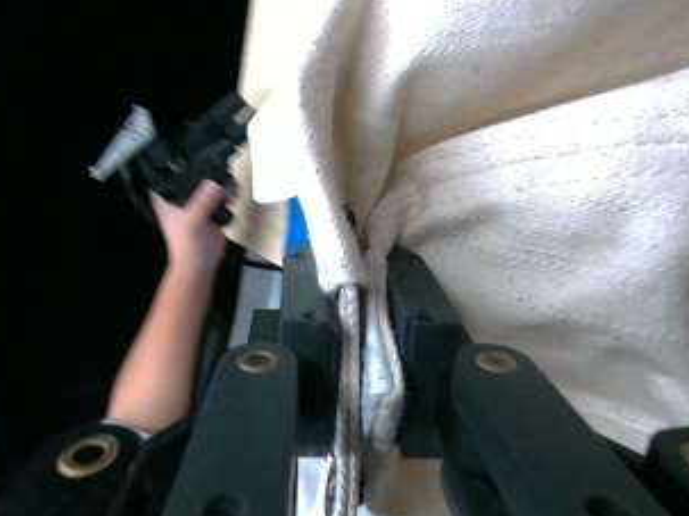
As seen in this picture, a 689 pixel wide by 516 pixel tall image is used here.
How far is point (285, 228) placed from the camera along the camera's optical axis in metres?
0.560

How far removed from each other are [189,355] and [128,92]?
889 millimetres

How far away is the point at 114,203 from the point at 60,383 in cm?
51.2

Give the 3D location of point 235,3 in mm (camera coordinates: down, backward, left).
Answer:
(-689, -1304, 296)

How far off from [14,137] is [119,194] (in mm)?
268

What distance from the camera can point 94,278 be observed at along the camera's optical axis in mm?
1258

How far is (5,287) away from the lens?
3.672 feet

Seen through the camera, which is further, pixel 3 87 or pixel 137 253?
pixel 137 253

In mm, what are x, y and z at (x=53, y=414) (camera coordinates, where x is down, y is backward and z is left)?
(430, -1292, 796)

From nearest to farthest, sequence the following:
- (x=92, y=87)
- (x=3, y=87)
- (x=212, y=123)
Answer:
(x=212, y=123), (x=3, y=87), (x=92, y=87)

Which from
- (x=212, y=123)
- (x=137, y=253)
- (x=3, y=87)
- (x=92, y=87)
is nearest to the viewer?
(x=212, y=123)

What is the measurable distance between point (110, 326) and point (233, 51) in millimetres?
834

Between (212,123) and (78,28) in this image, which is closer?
(212,123)

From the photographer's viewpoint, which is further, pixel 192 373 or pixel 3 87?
pixel 3 87

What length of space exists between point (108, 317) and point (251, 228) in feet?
2.929

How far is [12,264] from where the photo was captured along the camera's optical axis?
1.116 meters

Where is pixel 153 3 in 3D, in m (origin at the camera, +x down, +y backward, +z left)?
(-0.627, -1.169, 0.470)

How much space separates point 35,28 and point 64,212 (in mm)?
418

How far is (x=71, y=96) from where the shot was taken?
43.43 inches

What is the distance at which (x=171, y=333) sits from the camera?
553mm

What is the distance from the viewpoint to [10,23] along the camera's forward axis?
3.237 feet

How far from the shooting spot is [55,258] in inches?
46.35

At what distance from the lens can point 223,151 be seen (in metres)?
0.503
